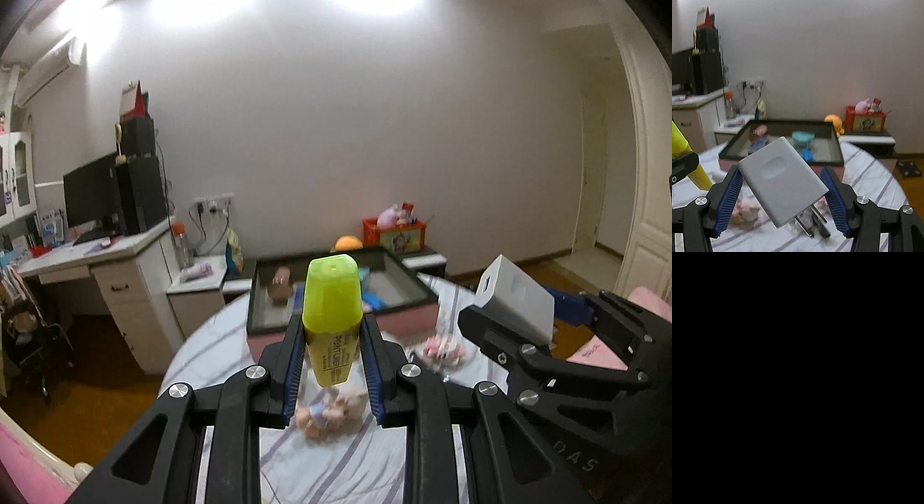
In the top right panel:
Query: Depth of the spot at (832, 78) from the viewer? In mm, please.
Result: 1392 millimetres
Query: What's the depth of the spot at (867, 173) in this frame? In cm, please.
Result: 36.7 centimetres
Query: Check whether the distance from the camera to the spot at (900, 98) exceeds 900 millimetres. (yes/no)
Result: Yes
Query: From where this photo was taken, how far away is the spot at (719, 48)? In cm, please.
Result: 133.8 centimetres
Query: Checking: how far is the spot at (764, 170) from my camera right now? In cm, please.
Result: 9.4 centimetres
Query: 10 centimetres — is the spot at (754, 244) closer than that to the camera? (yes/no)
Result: No
